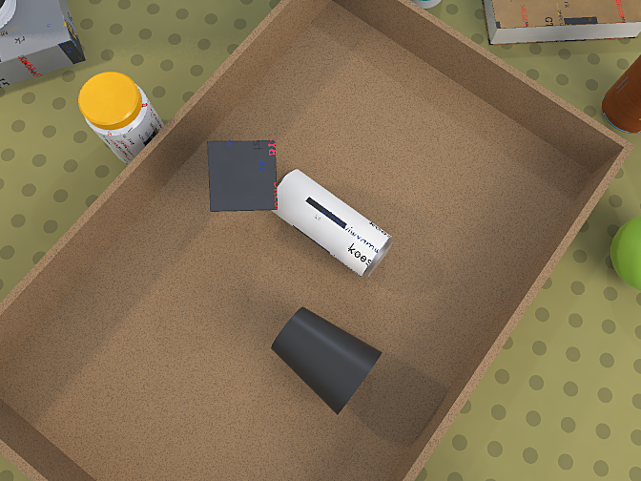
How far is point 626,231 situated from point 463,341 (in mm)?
204

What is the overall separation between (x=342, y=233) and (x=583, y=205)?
9.78 inches

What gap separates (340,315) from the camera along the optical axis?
606 mm

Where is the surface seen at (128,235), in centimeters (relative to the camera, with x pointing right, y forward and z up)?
(-21.1, 63.4, 0.6)

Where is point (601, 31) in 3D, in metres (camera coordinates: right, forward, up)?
(0.345, 0.677, 0.256)

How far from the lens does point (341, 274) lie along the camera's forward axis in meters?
0.62

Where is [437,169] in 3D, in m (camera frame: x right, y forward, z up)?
(0.135, 0.647, 0.082)

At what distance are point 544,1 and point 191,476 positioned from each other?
66.3 centimetres

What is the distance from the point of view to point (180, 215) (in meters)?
0.64

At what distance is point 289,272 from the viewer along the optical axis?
24.38 inches

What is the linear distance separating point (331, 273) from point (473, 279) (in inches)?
6.15

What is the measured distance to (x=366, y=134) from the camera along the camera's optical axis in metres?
0.66

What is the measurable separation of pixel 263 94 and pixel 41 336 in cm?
35.9

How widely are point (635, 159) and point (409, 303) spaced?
1.059ft

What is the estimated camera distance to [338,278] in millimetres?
616

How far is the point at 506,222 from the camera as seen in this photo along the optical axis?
24.75 inches

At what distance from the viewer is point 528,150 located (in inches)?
25.63

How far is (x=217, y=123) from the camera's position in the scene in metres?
0.66
